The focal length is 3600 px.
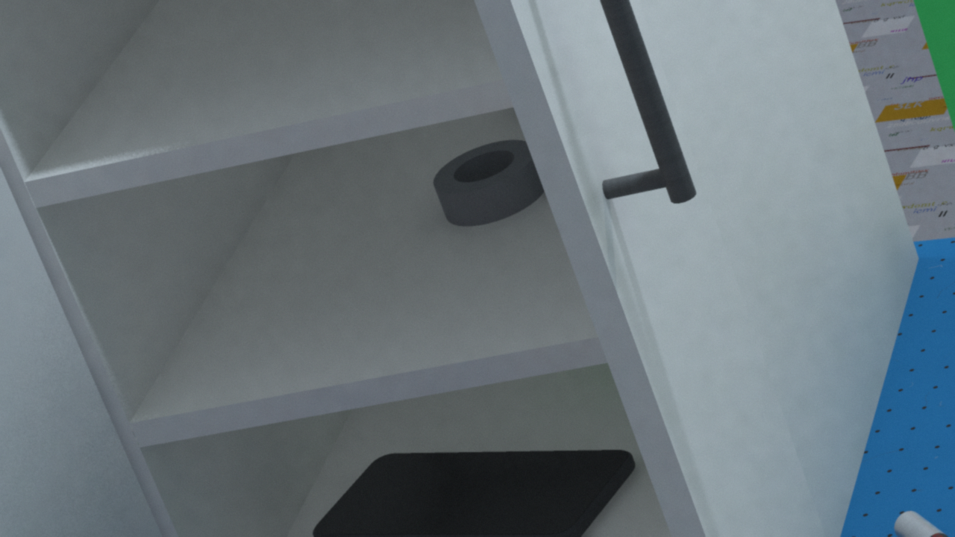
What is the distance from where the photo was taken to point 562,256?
5.627 feet

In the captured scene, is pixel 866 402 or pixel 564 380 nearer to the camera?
pixel 866 402

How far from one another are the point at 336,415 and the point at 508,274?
0.248 m

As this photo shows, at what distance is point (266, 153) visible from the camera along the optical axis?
1.620 m

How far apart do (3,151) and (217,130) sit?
0.102 meters

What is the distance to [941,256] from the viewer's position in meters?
1.913

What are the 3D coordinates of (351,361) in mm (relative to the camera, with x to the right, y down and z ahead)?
(-59, 44, 1691)

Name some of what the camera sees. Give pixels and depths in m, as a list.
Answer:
- phone (479,494): 1.803 m

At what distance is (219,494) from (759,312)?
31.2 cm

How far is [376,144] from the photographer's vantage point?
1920 millimetres

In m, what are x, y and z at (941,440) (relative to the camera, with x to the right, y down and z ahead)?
(0.225, 0.083, 1.741)

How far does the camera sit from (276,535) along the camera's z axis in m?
1.841

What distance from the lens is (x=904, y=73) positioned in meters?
3.996

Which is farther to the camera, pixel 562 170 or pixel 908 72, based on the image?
pixel 908 72

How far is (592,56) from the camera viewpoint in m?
1.461

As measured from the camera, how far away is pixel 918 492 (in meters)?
1.705

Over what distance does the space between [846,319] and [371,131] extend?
0.974 ft
